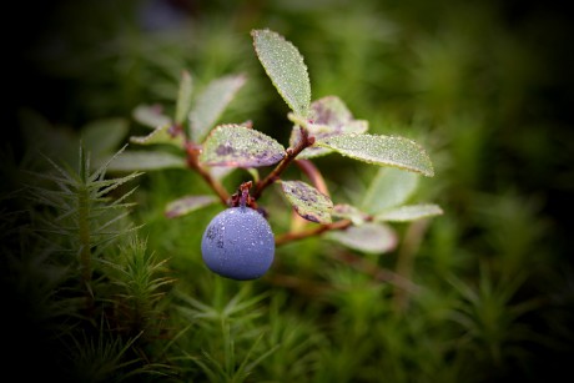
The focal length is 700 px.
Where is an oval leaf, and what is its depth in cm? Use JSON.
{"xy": [381, 151], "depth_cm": 8.1}
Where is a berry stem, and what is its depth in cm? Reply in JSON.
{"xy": [285, 162], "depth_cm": 8.6}
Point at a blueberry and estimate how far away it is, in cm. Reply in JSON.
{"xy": [238, 243], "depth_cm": 8.3}
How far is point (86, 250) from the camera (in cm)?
8.6
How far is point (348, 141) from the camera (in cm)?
8.3
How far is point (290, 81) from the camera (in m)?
0.085
